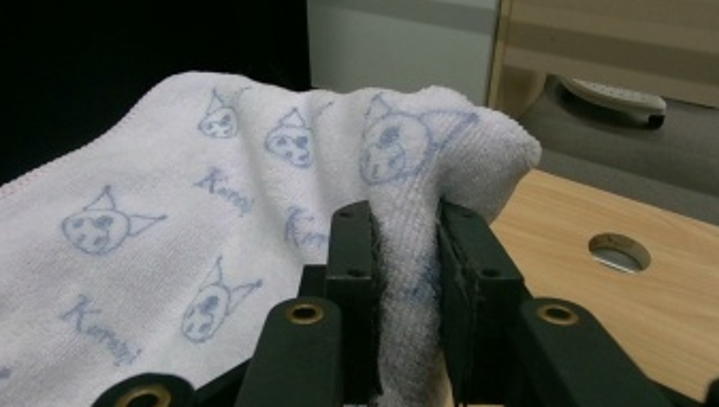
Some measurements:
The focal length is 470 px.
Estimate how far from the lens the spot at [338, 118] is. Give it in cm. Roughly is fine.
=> 15 cm
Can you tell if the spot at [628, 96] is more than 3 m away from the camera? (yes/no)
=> no
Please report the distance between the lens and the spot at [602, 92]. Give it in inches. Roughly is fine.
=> 67 in
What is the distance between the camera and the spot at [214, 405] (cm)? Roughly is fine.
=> 6 cm
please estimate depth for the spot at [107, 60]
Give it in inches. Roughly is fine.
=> 42 in
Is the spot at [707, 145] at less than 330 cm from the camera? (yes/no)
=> yes
